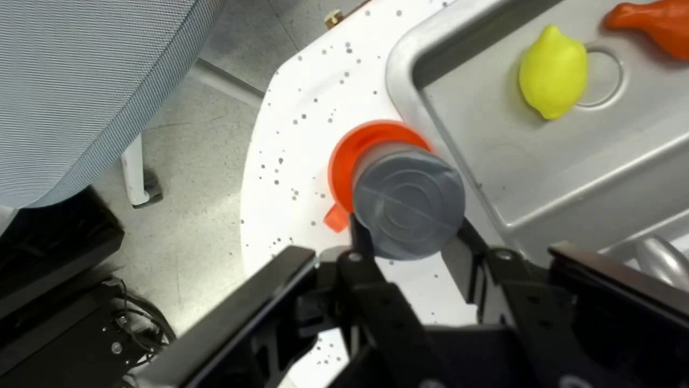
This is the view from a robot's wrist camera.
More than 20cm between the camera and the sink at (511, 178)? yes
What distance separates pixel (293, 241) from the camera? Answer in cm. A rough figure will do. around 26cm
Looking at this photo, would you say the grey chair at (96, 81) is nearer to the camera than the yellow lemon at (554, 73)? no
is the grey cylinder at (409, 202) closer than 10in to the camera yes
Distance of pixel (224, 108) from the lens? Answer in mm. around 811mm
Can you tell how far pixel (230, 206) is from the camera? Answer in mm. around 856mm
